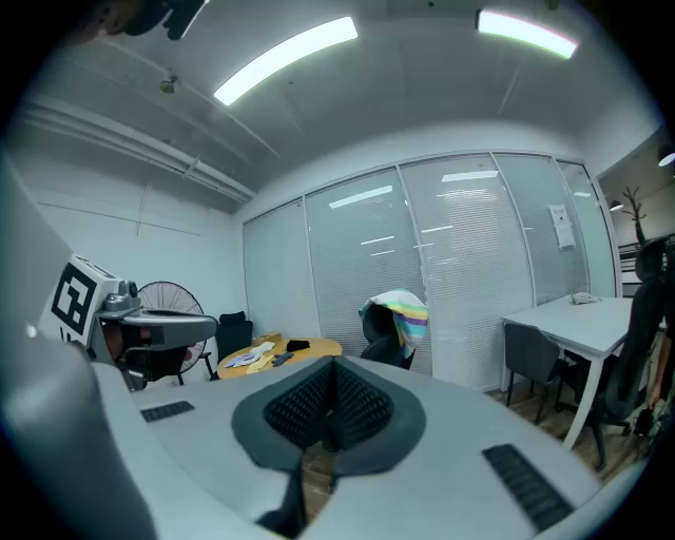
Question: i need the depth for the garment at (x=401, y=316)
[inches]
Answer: 19.7 in from the camera.

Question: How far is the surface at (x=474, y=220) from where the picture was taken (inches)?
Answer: The depth is 43.9 in.

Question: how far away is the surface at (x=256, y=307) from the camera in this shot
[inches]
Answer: Maybe 75.1 in.

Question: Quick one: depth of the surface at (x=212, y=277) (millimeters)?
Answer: That's 1722 mm.

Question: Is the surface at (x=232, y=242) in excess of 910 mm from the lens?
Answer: Yes

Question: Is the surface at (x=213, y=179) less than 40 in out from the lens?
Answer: No

